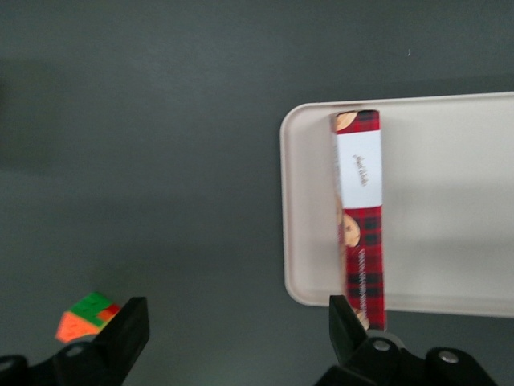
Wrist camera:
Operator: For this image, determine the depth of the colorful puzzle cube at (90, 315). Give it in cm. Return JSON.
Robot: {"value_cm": 47.6}
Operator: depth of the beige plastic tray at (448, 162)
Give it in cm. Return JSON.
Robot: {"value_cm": 35.7}
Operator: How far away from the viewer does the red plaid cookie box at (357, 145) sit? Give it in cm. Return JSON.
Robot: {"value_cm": 31.7}
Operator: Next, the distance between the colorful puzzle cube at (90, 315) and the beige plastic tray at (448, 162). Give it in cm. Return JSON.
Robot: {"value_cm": 54.1}
